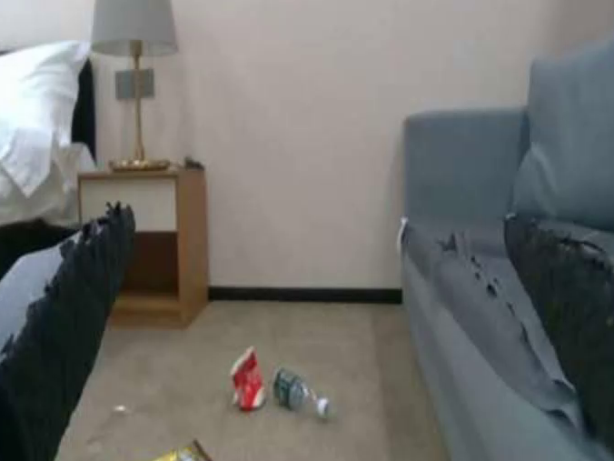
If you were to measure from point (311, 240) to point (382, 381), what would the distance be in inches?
27.77

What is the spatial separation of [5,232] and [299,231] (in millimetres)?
1070

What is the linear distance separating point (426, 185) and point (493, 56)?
480 mm

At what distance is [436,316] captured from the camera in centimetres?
90.1

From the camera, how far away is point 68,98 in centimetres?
174.9

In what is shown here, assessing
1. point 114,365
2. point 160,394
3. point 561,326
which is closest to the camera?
point 561,326

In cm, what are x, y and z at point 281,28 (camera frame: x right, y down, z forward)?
(-10.9, -62.6, 181.8)

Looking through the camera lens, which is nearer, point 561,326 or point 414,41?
point 561,326

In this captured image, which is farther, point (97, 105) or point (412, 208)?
point (97, 105)

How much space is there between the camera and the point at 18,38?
190.8 cm

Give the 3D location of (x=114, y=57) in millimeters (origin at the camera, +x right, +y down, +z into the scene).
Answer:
(-844, -568, 1881)

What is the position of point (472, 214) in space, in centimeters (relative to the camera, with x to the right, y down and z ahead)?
(59.7, -4.5, 163.9)

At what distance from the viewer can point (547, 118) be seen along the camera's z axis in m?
1.469

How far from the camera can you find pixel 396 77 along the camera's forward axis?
179.5 centimetres

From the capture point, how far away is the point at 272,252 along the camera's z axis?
189.9cm

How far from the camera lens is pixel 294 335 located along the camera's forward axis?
158.0 cm

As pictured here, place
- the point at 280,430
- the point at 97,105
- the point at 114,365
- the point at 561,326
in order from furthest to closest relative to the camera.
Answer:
the point at 97,105
the point at 114,365
the point at 280,430
the point at 561,326

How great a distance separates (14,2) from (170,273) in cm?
116.7

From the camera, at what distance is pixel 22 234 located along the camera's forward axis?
56.23 inches

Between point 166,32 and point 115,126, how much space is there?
1.569ft

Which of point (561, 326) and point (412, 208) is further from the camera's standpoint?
point (412, 208)

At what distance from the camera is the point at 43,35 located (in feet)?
6.238

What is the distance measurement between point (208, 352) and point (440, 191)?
3.081ft
